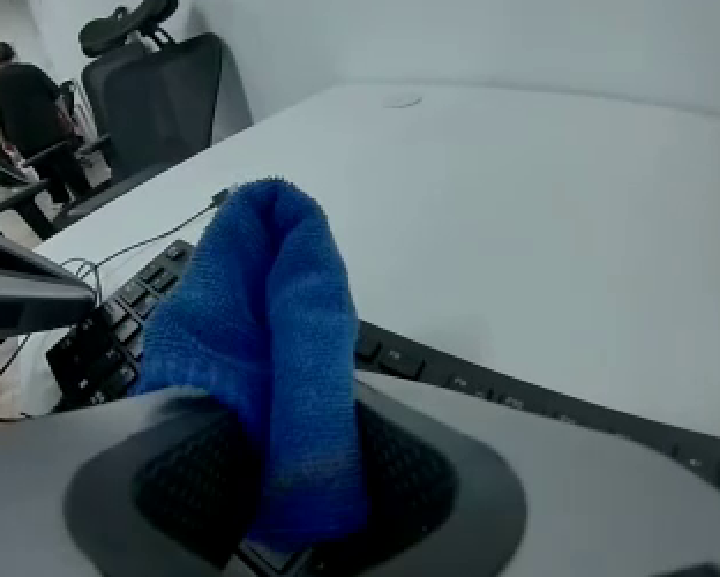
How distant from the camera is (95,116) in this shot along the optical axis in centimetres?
119.2

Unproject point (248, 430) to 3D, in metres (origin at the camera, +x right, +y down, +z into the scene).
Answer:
(-0.027, 0.037, 0.086)

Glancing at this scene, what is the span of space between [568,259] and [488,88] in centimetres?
33.3

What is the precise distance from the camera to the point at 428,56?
0.448 meters

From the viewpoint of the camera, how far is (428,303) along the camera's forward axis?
0.650 ft

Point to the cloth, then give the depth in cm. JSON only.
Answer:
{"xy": [261, 326], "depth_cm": 9.5}

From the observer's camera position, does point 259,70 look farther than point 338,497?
Yes

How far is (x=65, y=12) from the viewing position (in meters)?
1.379

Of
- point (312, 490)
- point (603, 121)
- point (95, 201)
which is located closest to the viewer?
point (312, 490)

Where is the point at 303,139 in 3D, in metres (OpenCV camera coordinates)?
(-0.070, -0.187, 0.410)

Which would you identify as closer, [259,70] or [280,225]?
[280,225]

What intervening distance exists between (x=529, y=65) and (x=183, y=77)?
86.0 cm

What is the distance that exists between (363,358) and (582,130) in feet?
1.029

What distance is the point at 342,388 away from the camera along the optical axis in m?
0.090

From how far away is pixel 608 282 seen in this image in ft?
0.591

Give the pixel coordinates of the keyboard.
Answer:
(681, 451)

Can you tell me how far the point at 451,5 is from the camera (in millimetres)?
370

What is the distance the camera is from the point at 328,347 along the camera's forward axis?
0.302 ft

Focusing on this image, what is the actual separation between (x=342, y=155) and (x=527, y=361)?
0.274m
